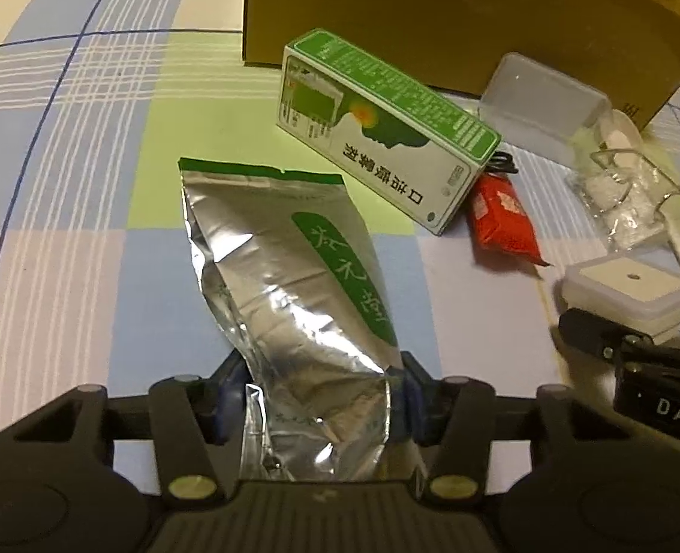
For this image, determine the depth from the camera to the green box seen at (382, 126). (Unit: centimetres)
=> 20.3 cm
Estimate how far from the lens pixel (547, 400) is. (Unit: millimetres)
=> 92 mm
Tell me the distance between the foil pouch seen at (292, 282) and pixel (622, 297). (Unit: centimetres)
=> 15.3 cm
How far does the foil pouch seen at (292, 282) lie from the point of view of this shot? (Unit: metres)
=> 0.137 m
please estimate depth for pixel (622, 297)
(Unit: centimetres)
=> 17.9 cm
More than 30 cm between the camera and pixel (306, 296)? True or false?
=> false
